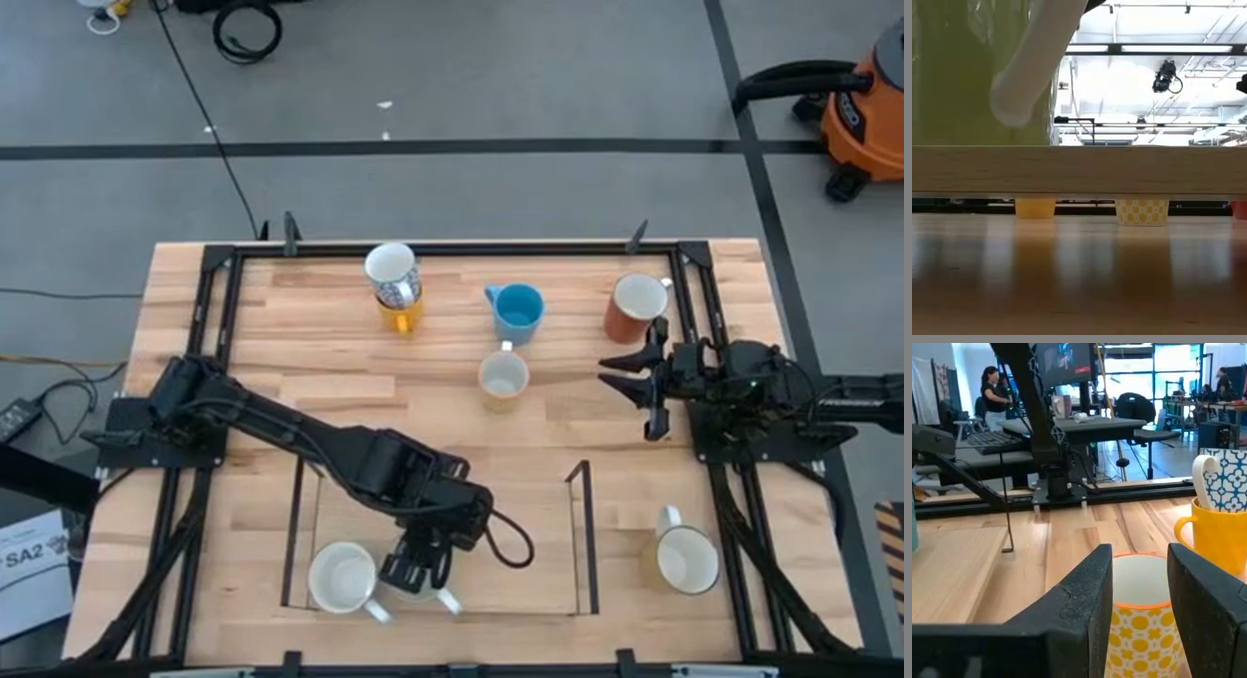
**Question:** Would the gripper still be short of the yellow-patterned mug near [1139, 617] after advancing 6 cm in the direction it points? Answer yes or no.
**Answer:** yes

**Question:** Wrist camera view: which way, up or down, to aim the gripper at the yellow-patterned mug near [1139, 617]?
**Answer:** It's down.

